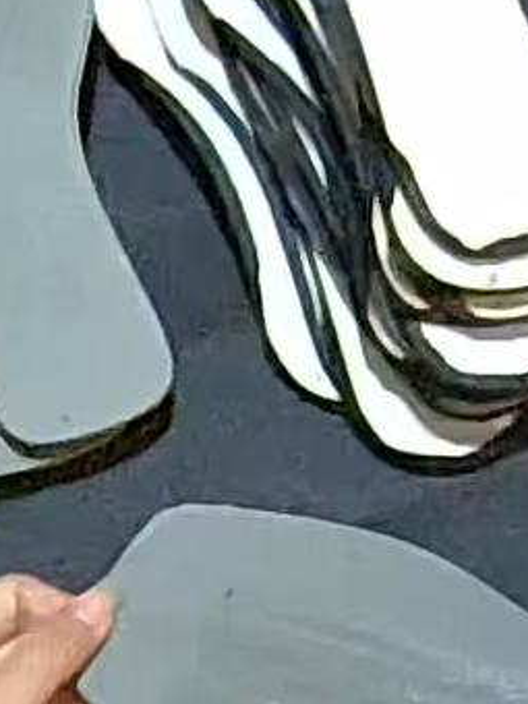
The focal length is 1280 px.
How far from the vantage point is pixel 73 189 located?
0.44 meters

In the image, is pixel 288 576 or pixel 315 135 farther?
pixel 315 135

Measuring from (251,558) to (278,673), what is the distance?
0.04m

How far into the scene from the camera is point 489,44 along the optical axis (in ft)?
1.36

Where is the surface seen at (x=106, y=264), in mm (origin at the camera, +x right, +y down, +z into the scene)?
(-53, -30, 431)

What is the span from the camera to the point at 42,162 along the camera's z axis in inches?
17.51

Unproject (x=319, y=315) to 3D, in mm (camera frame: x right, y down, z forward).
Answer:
(19, -13, 445)

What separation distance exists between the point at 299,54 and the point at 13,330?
0.14m

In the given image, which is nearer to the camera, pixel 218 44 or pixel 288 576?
pixel 288 576

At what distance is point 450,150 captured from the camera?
0.39 m

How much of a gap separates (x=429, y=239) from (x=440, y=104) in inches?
1.95

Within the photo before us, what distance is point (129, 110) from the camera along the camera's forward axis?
0.50m

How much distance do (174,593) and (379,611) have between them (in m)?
0.06

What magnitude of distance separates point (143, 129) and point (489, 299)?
18.0cm

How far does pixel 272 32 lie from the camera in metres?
0.46

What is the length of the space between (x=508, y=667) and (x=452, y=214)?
14.0cm

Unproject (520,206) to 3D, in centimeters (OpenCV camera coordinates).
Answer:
(7.7, -4.4, 38.4)

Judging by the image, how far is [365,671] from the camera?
1.291ft

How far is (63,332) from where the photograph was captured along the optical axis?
0.42 m

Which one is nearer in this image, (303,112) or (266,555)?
(266,555)

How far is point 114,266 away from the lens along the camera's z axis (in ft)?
1.42
